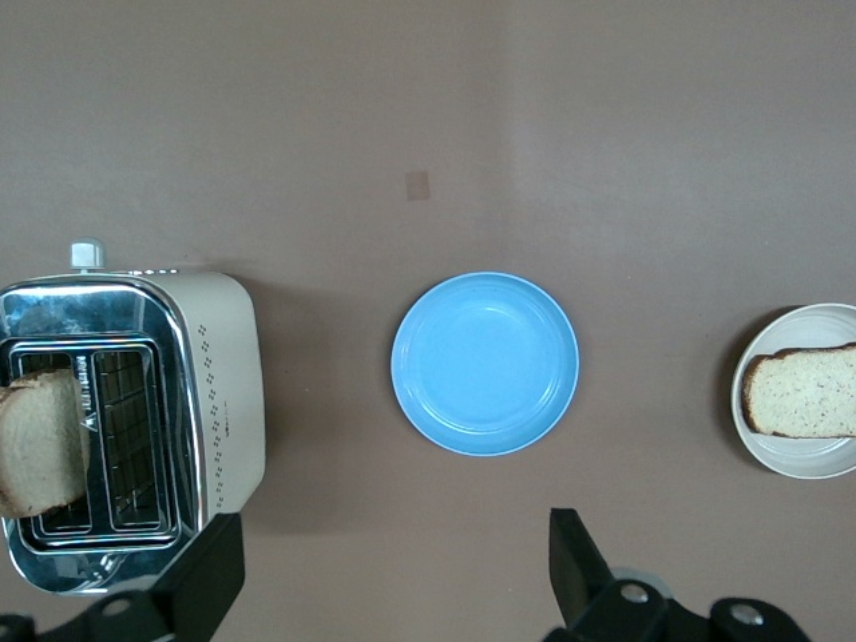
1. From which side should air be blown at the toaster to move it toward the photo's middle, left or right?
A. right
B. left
B
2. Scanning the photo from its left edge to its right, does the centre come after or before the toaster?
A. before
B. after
B
